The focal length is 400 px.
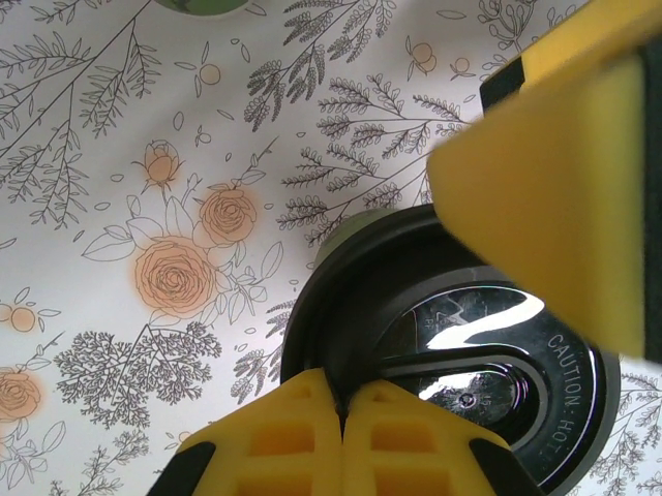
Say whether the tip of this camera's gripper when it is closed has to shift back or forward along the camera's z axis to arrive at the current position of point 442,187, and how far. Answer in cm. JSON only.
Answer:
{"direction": "back", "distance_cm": 2.4}

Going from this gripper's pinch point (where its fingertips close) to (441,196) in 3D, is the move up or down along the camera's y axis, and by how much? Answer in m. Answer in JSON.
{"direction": "up", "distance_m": 0.044}

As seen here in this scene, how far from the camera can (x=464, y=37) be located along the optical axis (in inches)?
7.47

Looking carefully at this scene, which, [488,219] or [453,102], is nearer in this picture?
[488,219]

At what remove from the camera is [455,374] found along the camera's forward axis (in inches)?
3.69

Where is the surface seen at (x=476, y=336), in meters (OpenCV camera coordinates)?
(0.031, 0.020, 0.089)

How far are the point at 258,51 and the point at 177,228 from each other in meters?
0.092

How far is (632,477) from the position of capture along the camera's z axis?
0.252m

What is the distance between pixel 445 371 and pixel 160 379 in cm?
17.3

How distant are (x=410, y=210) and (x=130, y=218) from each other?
15.4 centimetres

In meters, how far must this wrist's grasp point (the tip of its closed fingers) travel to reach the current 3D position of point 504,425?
0.044

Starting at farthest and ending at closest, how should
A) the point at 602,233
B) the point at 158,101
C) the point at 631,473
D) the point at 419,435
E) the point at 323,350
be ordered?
the point at 631,473
the point at 158,101
the point at 323,350
the point at 419,435
the point at 602,233

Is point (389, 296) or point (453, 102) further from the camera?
point (453, 102)

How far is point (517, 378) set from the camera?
0.322 feet

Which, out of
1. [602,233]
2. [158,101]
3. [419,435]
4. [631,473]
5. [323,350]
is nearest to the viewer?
[602,233]

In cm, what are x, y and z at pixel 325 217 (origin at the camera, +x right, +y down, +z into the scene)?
(-0.5, -1.6, 20.2)

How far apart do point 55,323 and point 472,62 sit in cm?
24.3

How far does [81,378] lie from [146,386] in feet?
0.108

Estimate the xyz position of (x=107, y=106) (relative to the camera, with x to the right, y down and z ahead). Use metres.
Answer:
(-0.104, -0.065, 0.182)

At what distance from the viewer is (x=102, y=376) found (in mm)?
209

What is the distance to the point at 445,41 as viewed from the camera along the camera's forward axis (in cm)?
19.0

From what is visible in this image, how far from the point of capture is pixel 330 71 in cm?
18.8

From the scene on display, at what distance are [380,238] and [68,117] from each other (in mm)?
171

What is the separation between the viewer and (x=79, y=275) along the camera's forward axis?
0.197m

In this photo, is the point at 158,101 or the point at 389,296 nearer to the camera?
the point at 389,296

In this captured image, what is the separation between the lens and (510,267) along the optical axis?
0.060m

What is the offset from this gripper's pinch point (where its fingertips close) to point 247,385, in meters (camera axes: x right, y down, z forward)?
(-0.049, 0.040, 0.123)
